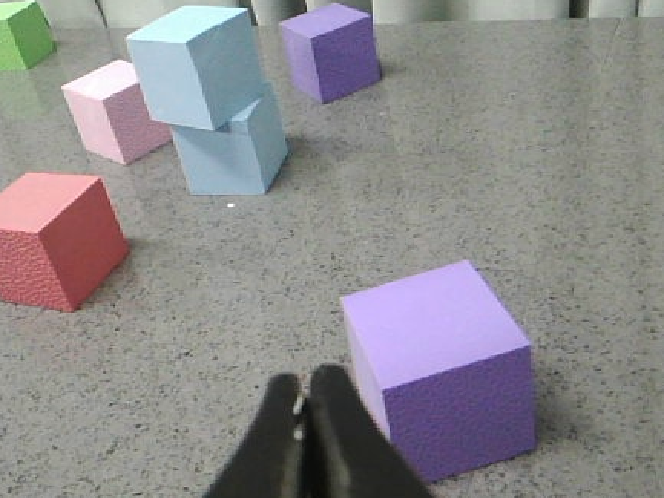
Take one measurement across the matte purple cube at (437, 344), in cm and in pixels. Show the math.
Real size ~ 8.4 cm
Edges: (416, 274), (474, 468)
Size in pixels = sqrt((474 - 416)**2 + (468 - 274)**2) = 202 px
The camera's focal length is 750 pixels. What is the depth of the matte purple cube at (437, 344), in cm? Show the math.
Distance from the camera = focal length * real size / size in pixels = 750 * 8.4 / 202 = 31.2 cm
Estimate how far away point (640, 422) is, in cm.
32.5
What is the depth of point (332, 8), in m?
0.666
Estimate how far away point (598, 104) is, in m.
0.561
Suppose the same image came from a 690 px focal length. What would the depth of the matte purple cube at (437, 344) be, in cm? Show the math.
Distance from the camera = focal length * real size / size in pixels = 690 * 8.4 / 202 = 28.7 cm
